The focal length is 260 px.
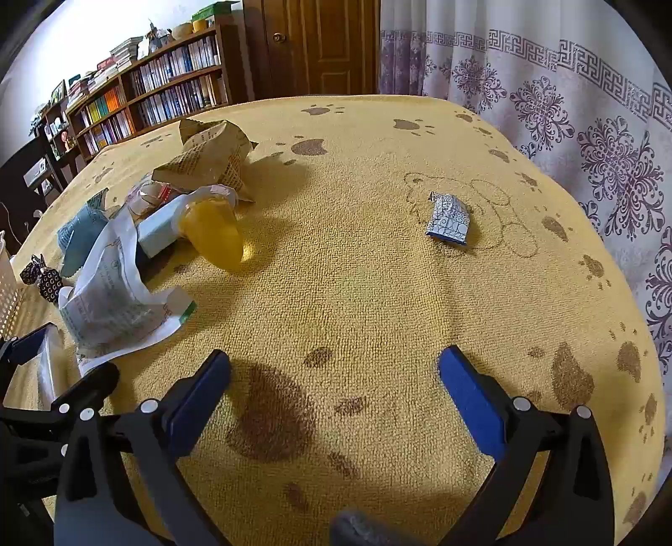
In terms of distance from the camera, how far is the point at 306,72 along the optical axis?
1184mm

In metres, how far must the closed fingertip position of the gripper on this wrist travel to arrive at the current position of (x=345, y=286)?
0.032

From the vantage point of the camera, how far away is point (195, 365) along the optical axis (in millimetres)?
110

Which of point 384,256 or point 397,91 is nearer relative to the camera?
point 384,256

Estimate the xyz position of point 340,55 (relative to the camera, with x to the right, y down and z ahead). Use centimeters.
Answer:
(3.9, -128.2, 109.1)

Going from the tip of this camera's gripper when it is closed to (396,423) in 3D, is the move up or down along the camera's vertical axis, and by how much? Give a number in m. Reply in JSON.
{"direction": "down", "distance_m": 0.025}

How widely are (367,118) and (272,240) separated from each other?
249 millimetres

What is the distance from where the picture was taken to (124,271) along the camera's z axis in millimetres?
107

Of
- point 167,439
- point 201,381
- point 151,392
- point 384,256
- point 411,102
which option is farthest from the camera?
point 411,102

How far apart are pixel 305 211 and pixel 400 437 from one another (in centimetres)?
14.8

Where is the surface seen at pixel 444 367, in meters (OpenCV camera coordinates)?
(0.048, 0.040, 0.101)

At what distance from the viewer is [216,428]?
0.092 m

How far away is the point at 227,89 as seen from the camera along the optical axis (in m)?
1.079

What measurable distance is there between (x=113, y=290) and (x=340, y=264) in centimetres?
13.4

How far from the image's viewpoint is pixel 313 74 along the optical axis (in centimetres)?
119.5

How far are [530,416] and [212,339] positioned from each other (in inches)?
5.48

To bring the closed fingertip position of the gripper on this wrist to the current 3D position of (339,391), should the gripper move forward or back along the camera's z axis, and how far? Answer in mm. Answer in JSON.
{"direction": "back", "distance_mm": 26}

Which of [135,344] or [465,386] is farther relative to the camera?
[135,344]

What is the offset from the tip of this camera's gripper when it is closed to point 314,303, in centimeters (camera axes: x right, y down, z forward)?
(-1.1, -2.3, 0.1)

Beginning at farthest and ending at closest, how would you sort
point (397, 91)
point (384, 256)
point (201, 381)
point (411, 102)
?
point (397, 91) → point (411, 102) → point (384, 256) → point (201, 381)

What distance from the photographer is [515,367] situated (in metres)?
0.101

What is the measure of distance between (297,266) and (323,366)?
0.060 m

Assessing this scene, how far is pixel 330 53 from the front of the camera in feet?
3.564

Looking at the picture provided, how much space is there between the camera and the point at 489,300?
12.6 centimetres

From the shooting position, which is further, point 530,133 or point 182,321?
point 530,133

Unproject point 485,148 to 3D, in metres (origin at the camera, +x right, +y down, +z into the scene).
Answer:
(0.189, -0.160, 0.253)

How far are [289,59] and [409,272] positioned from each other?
1643 millimetres
